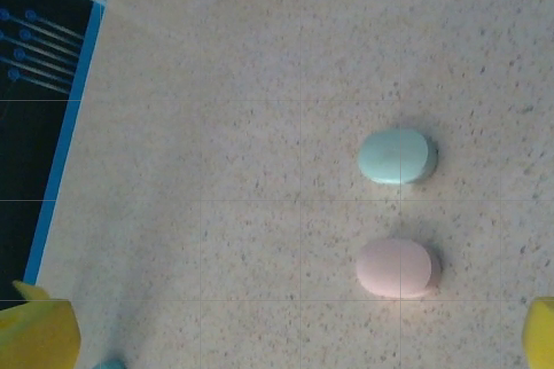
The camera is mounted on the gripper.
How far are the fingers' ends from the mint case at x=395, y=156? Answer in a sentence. The gap is 10.2 in.
